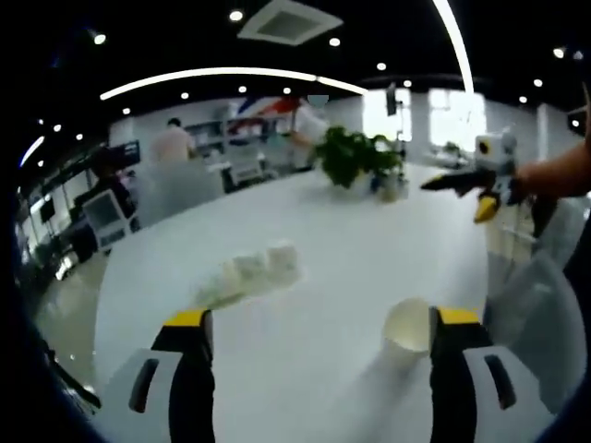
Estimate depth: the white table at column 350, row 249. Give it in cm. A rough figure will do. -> about 48 centimetres
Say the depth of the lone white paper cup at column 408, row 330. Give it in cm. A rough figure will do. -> about 17 centimetres
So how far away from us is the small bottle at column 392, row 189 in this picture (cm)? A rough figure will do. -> about 74 centimetres
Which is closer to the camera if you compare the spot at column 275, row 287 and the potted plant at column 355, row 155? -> the spot at column 275, row 287
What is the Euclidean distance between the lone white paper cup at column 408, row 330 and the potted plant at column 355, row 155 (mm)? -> about 632 millimetres
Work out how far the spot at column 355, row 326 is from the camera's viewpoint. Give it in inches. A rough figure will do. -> about 11 inches
